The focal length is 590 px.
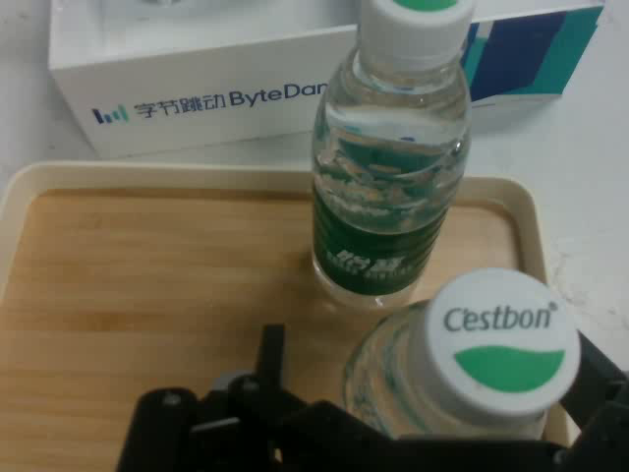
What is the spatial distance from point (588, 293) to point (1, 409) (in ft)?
1.024

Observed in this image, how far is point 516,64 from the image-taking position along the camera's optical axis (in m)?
0.358

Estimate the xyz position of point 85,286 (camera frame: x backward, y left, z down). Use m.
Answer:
(-0.330, 0.127, 0.028)

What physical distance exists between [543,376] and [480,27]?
253 millimetres

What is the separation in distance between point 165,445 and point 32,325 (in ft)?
0.812

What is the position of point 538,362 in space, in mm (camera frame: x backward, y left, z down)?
(-122, -45, 26)

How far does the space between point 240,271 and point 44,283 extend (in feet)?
0.353

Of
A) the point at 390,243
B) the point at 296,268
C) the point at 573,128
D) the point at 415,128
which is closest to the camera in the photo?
the point at 415,128

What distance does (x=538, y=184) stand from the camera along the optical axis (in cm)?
35.9

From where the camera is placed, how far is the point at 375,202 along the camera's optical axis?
218 millimetres

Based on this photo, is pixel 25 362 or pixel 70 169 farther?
pixel 70 169

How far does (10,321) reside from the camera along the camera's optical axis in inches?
12.67

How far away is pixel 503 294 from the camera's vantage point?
129 millimetres

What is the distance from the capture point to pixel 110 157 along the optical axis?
0.371m

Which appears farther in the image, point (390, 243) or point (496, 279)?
point (390, 243)

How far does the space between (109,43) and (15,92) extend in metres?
0.070

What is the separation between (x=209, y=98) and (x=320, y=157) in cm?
14.4

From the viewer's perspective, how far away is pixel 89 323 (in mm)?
321

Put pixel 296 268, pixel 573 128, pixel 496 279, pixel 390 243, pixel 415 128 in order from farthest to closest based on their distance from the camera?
pixel 573 128 > pixel 296 268 > pixel 390 243 > pixel 415 128 > pixel 496 279

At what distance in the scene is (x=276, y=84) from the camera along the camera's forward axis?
34.0cm

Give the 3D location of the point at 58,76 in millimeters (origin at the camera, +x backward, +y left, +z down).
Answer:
(-307, 131, -81)

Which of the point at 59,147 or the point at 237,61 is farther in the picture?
the point at 59,147

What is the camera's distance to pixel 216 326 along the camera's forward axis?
318 millimetres
